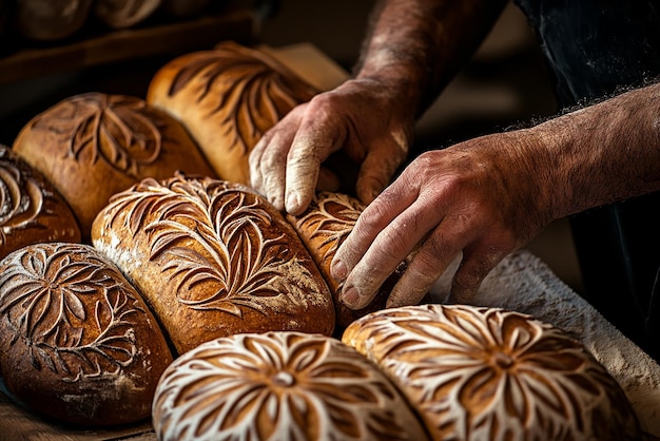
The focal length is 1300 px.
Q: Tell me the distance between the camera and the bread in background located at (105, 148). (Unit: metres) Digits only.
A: 1.142
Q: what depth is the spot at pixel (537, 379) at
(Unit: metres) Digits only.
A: 0.793
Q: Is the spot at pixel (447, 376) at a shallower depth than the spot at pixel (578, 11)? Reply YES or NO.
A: YES.
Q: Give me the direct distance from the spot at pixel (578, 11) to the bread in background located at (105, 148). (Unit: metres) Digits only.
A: 0.421
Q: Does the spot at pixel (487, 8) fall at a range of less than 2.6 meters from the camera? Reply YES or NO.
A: YES.
